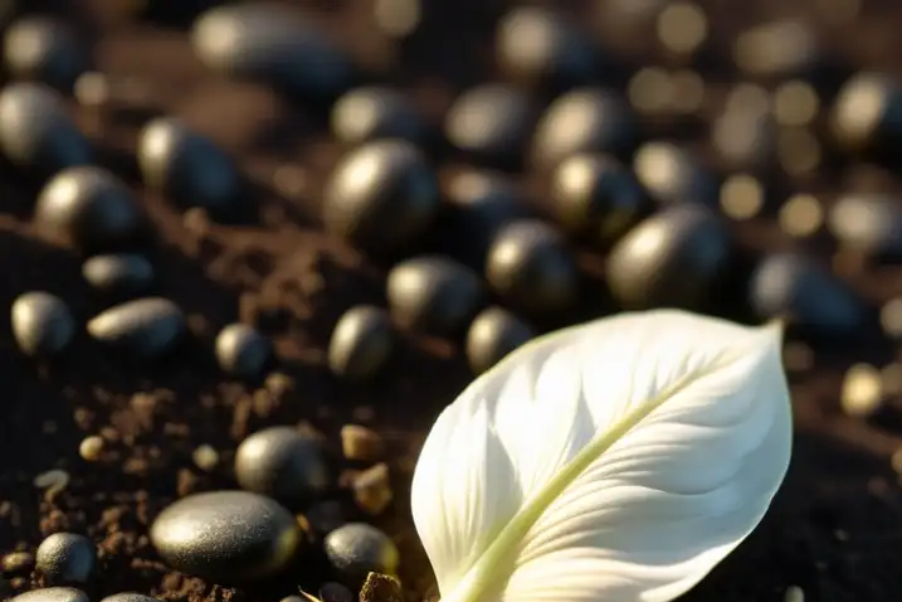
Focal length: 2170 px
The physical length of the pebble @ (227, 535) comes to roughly 15 millimeters.
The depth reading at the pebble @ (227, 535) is 215 millimeters.
